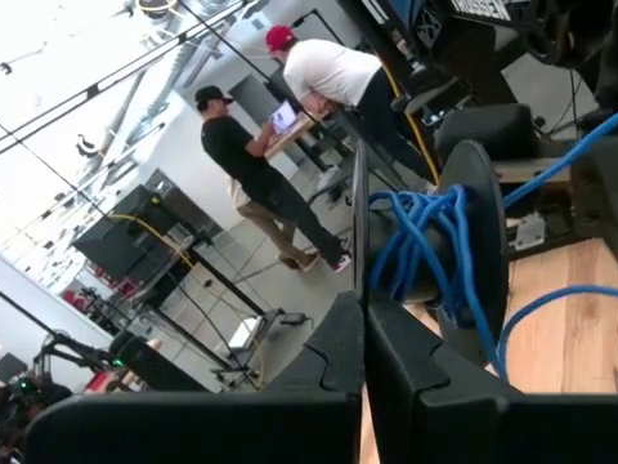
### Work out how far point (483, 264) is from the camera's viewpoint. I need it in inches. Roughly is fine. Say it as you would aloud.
five inches

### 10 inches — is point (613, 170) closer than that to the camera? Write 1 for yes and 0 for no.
1

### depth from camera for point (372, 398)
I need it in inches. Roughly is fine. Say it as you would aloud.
three inches

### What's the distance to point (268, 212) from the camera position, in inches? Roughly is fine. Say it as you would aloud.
one hundred twenty-four inches

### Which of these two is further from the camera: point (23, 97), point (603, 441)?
point (23, 97)

